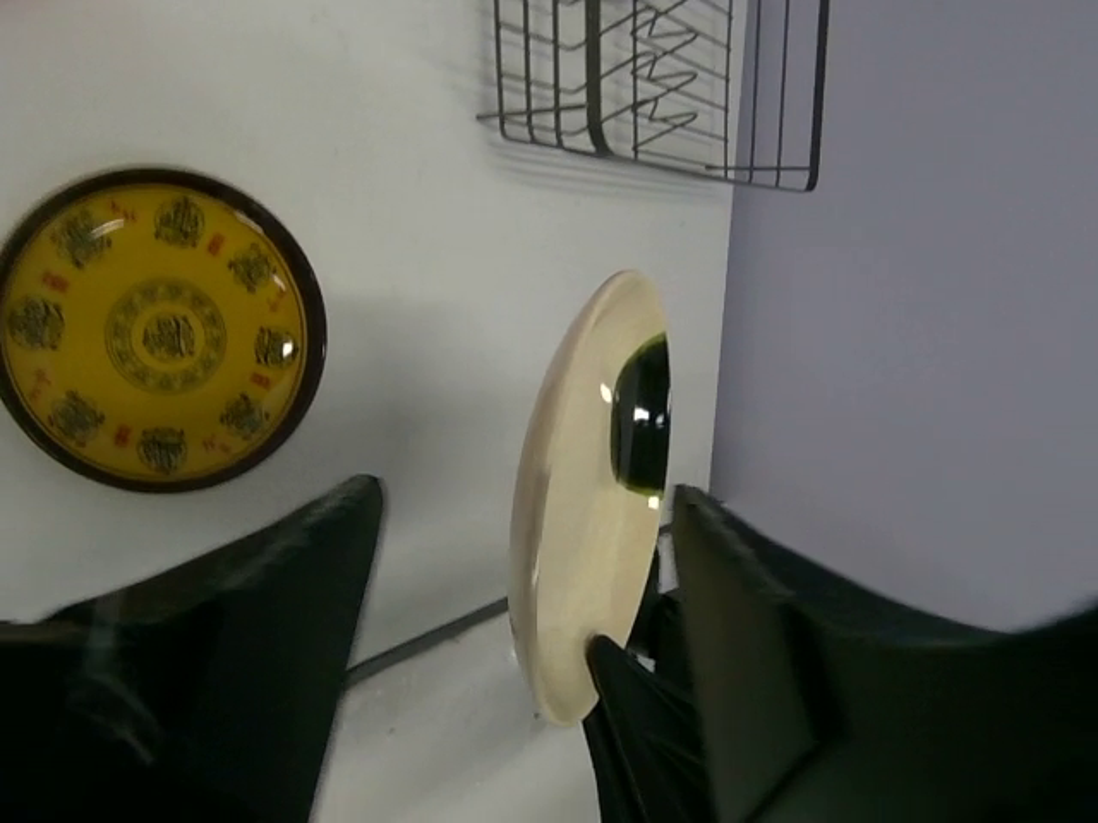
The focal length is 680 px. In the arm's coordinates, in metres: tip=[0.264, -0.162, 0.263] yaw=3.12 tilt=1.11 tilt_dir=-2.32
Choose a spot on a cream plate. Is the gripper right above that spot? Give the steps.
Cream plate: pixel (592, 470)
Spot straight below the gripper: (91, 403)
Error right in the picture ≈ 0.085 m
Error up in the picture ≈ -0.016 m
Picture right, in the arm's axes = (cos(yaw), sin(yaw)) = (cos(3.12), sin(3.12)) = (-1.000, 0.022)
Picture up, in the arm's axes = (-sin(yaw), cos(yaw)) = (-0.022, -1.000)
Move = error right × picture right + error up × picture up = 0.085 × (-1.000, 0.022) + (-0.016) × (-0.022, -1.000) = (-0.085, 0.018) m
Goal = tip + move = (0.264, -0.162) + (-0.085, 0.018) = (0.179, -0.144) m
Distance to move = √((-0.085)² + 0.018²) = 0.087 m
Lined up (within 0.02 m)? 0.087 ≥ 0.02, so no
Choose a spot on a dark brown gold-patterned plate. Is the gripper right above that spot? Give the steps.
Dark brown gold-patterned plate: pixel (165, 330)
Spot straight below the gripper: (91, 403)
Error right in the picture ≈ 0.033 m
Error up in the picture ≈ 0.032 m
Picture right, in the arm's axes = (cos(yaw), sin(yaw)) = (cos(3.12), sin(3.12)) = (-1.000, 0.022)
Picture up, in the arm's axes = (-sin(yaw), cos(yaw)) = (-0.022, -1.000)
Move = error right × picture right + error up × picture up = 0.033 × (-1.000, 0.022) + 0.032 × (-0.022, -1.000) = (-0.034, -0.031) m
Goal = tip + move = (0.264, -0.162) + (-0.034, -0.031) = (0.230, -0.193) m
Distance to move = √((-0.034)² + (-0.031)²) = 0.046 m
Lined up (within 0.02 m)? 0.046 ≥ 0.02, so no
